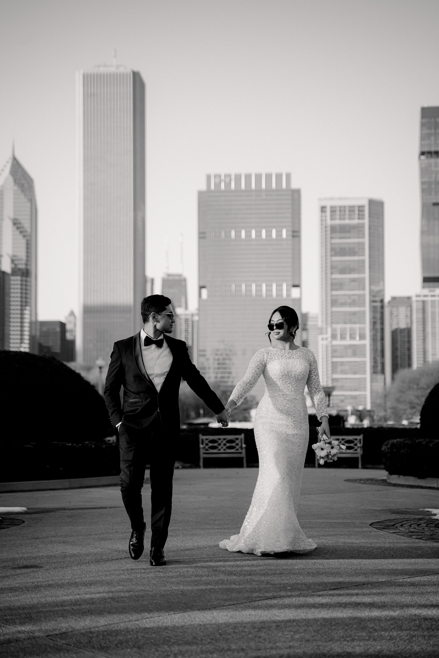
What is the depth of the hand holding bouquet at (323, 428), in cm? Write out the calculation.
Endpoints: (325, 416), (328, 438)
Actual span ~ 15.4 cm
Apparent span = sqrt((328 - 325)**2 + (438 - 416)**2) = 22 px
Focal length ~ 1370 px
Depth = focal length * actual span / apparent span = 1370 * 15.4 / 22 = 959.0 cm
